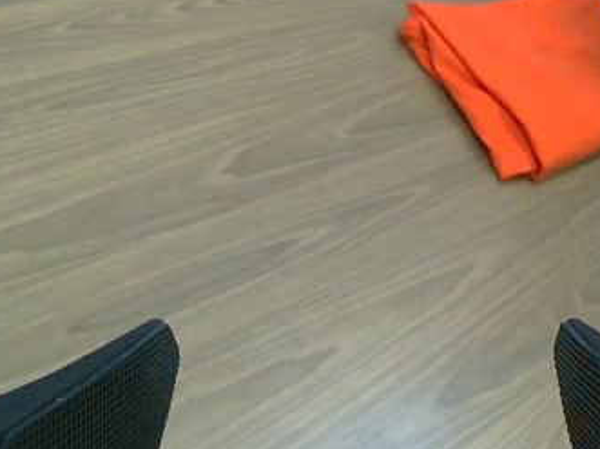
how far away is the spot at x=452, y=326 from the camera in this shot
A rough figure will do. -> about 47 cm
How far is the spot at x=86, y=435 from me, looking through this camera? A rough figure will do. -> about 11 cm
Estimate depth: the spot at x=339, y=219. A rough figure will do. -> about 51 cm
Depth of the spot at x=388, y=419 from the viewer? A rough figure will do. -> about 42 cm
Tell me how far into the scene the spot at x=198, y=234 sits, measured from the camera. A rough figure will do. -> about 47 cm
